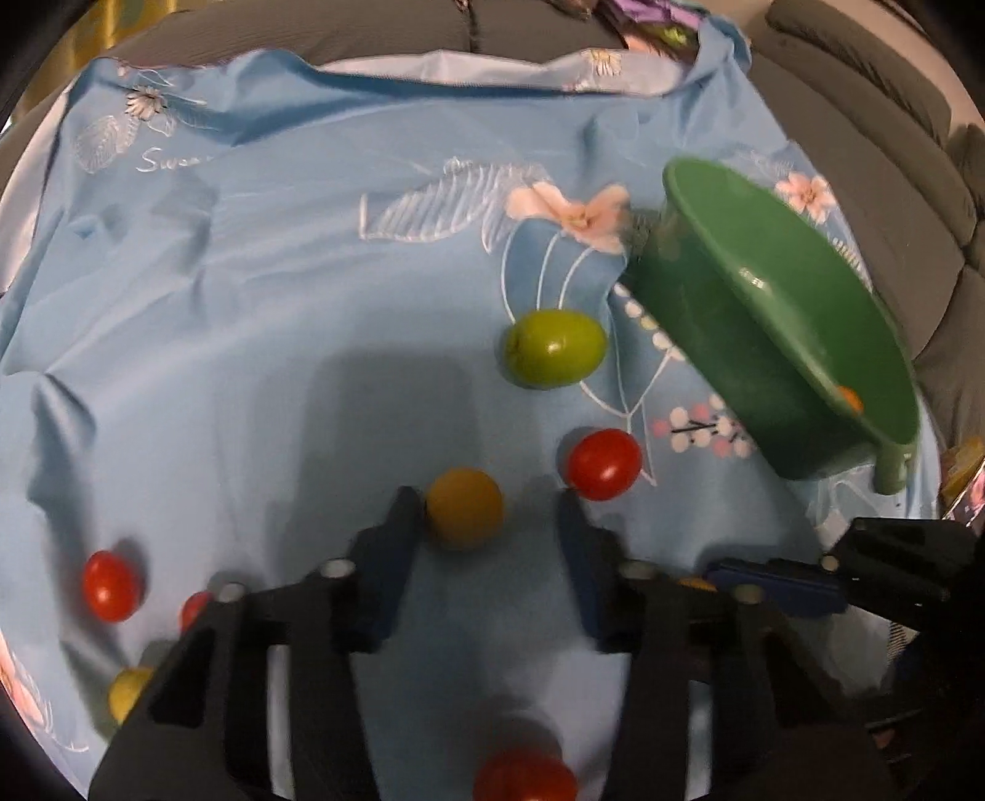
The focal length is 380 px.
Query: So which is further, the yellow-orange fruit located at x=465, y=507 or the light blue floral cloth?
Result: light blue floral cloth
Query: For this image, determine the depth of the red tomato. I need it in mm.
Result: 127
Query: camera to the green fruit located at x=556, y=349 distance pls
I need it in mm.
Result: 142
Query: Exceeds 70 mm in width: the green fruit located at x=556, y=349? (yes/no)
Result: no
